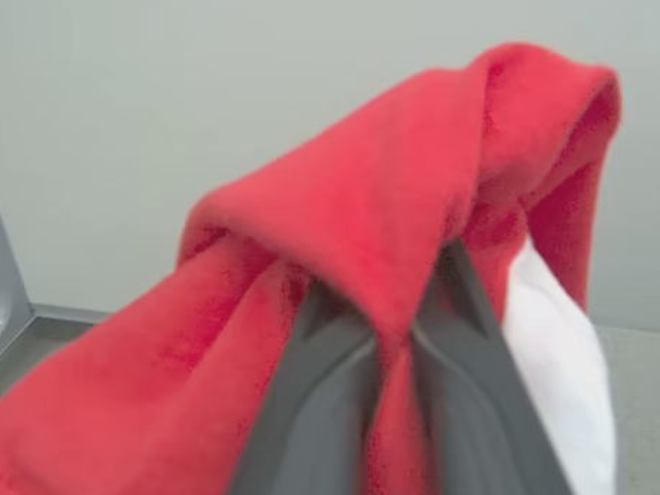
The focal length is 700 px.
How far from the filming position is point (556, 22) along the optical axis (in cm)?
55.6

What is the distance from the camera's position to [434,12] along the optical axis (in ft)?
1.906

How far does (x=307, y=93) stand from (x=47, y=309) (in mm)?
511

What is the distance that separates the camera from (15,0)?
0.691 metres

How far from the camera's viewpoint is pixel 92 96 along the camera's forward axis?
738 millimetres

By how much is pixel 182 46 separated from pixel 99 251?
31.3 cm

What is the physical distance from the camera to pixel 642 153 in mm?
605

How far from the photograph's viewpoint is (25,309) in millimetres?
952

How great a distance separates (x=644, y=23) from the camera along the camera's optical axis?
0.535 meters

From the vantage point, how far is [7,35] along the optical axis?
71.9 cm

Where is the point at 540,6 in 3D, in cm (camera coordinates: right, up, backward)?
(17.3, 19.8, -55.2)

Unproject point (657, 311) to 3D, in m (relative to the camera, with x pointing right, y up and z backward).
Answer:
(0.336, -0.067, -0.701)

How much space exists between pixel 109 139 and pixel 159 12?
16.9cm

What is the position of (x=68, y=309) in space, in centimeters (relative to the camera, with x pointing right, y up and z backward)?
(-33.2, -7.8, -96.0)

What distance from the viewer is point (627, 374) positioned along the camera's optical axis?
0.380 meters
